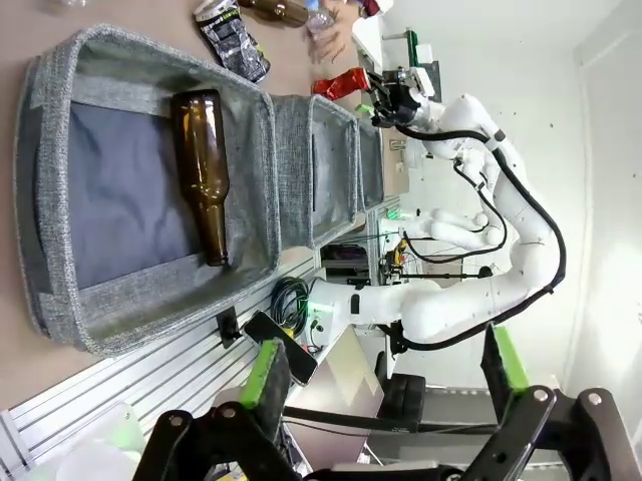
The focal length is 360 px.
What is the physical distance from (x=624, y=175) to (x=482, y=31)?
1903 millimetres

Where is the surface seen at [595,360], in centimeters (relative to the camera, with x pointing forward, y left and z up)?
(274.1, -270.5, -112.9)

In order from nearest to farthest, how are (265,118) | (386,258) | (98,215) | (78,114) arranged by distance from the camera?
(78,114)
(98,215)
(265,118)
(386,258)

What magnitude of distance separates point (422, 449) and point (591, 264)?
2448 mm

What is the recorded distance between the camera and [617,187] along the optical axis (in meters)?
2.41

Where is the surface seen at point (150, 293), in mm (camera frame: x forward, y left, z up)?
(336, 171, -47)

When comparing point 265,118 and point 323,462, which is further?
point 323,462

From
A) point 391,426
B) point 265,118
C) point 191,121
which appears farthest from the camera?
point 391,426

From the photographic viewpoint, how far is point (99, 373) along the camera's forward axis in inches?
16.06

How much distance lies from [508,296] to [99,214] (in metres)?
0.85

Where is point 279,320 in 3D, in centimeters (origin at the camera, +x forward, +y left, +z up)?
(87.3, 10.3, -18.1)

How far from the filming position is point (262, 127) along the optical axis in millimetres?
420

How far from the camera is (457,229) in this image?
6.404 ft

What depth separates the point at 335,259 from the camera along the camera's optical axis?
100.84 inches

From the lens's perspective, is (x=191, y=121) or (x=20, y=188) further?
(x=191, y=121)

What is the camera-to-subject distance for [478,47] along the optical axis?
3080 millimetres

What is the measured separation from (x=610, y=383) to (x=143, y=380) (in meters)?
3.65

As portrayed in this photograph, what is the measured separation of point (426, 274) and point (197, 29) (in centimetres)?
265.3

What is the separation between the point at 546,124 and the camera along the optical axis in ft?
9.81

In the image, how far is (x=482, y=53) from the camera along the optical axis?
3.08 m

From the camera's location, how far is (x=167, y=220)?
35.9 centimetres

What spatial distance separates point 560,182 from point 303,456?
137.46 inches

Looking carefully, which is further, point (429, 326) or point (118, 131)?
point (429, 326)
